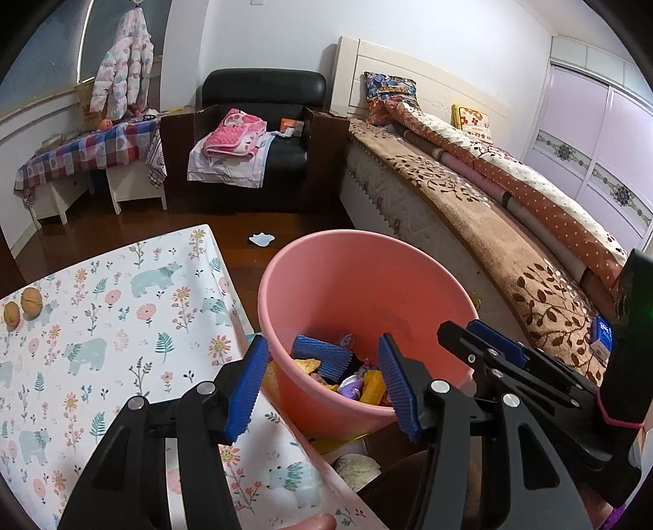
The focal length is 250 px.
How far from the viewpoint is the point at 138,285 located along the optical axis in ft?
0.760

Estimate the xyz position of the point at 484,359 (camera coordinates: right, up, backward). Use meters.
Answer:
(0.086, -0.045, -0.110)

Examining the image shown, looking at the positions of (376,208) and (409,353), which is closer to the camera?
(409,353)

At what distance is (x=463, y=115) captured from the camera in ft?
4.780

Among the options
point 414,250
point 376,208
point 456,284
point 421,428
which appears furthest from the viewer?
point 376,208

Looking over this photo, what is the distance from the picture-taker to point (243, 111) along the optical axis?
121.8 cm

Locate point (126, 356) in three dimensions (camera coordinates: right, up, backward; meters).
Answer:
(-0.185, -0.075, -0.173)

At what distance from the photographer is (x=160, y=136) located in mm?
865

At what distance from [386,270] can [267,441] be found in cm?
25.5

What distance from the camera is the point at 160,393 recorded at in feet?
0.529

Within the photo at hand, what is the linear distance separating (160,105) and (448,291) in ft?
6.515

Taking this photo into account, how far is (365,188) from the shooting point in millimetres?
991

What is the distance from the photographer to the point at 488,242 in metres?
0.436

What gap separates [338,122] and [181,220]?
3.027ft

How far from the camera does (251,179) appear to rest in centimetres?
106.5

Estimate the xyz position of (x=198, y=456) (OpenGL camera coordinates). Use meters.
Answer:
(-0.033, -0.047, -0.047)

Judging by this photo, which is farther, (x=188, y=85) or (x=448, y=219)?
(x=188, y=85)

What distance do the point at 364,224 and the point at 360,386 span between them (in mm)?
790

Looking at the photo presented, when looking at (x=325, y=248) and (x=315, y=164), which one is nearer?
(x=325, y=248)

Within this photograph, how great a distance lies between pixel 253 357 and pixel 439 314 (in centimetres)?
25.7

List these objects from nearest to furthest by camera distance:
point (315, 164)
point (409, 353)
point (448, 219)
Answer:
1. point (409, 353)
2. point (448, 219)
3. point (315, 164)

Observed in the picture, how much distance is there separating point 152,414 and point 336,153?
1.246m

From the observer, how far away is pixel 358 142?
1.010 m
